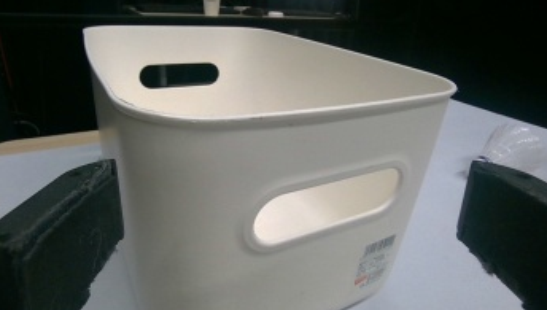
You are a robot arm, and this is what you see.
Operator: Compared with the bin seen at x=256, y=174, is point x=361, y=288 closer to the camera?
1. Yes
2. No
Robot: 2
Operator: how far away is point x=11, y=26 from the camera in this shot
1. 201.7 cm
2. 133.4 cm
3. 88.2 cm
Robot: 3
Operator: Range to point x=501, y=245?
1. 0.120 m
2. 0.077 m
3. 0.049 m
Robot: 2
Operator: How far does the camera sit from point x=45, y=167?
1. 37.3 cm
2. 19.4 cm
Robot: 1
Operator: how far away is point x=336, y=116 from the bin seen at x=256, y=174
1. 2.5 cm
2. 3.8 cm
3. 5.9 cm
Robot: 2
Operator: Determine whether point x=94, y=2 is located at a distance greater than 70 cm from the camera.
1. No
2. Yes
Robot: 2
